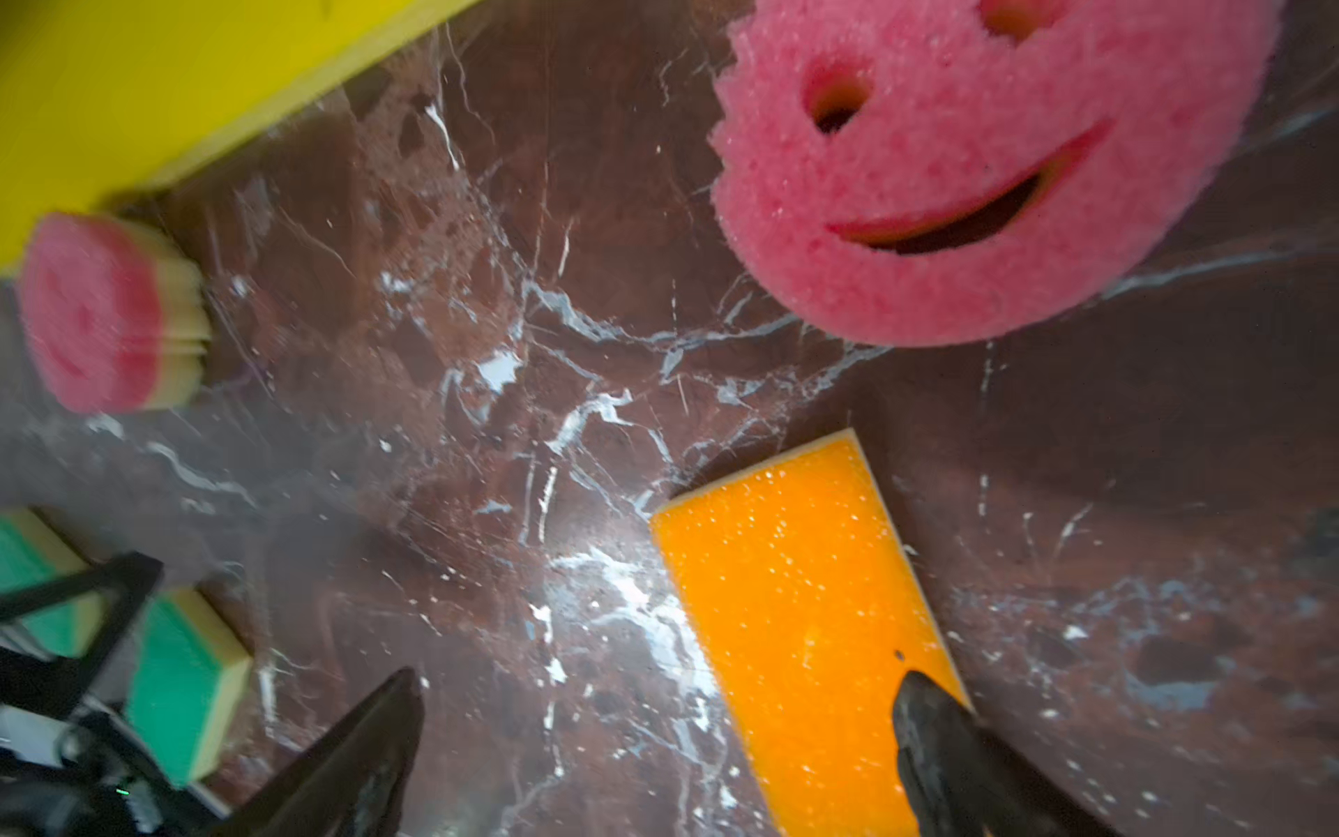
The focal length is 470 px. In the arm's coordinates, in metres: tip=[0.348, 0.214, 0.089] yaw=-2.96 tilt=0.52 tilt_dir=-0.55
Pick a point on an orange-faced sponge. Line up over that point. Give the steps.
Orange-faced sponge: pixel (804, 616)
Where the gripper would land: (724, 563)
Gap right in the image ≈ 0.025 m
Gap up in the image ≈ -0.013 m
Image right, in the arm's axes = (cos(yaw), sin(yaw)) = (cos(-2.96), sin(-2.96)) = (-0.984, -0.181)
Image up, in the arm's axes = (-sin(yaw), cos(yaw)) = (0.181, -0.984)
Move = gap right × image right + gap up × image up = 0.025 × (-0.984, -0.181) + (-0.013) × (0.181, -0.984) = (-0.027, 0.008) m
New position = tip + move = (0.348, 0.214) + (-0.027, 0.008) = (0.321, 0.222) m
Length of the move = √((-0.027)² + 0.008²) = 0.028 m
Lined up before the move (within 0.02 m)? 0.028 ≥ 0.02, so no
